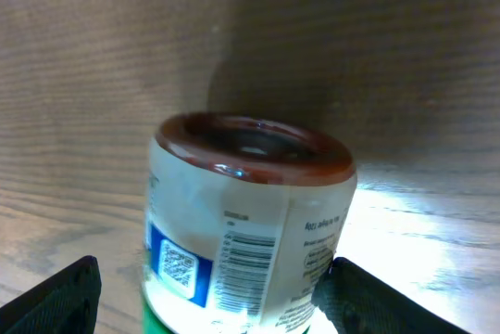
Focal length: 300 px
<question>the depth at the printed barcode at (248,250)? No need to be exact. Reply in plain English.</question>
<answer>The distance from the camera to the printed barcode at (248,250) is 7 centimetres.</answer>
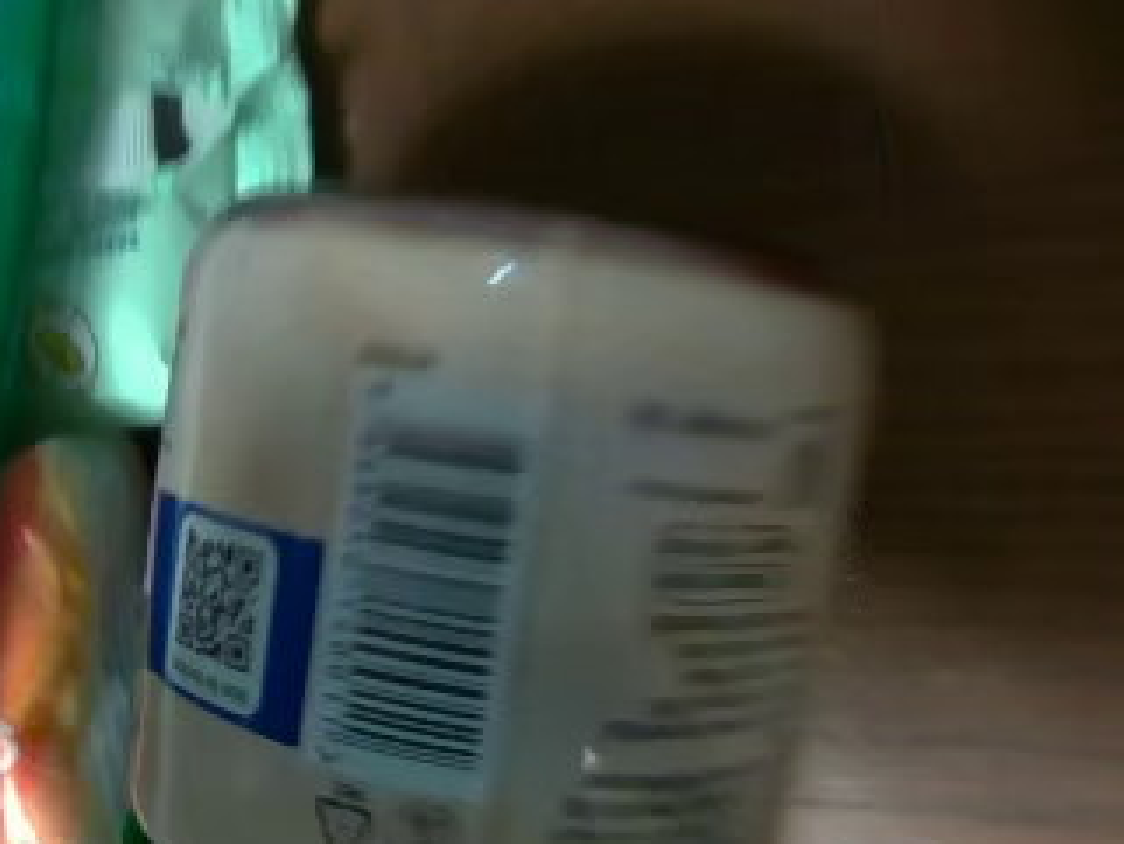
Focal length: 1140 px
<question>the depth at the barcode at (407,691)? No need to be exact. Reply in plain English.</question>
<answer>The distance from the camera to the barcode at (407,691) is 8 centimetres.</answer>
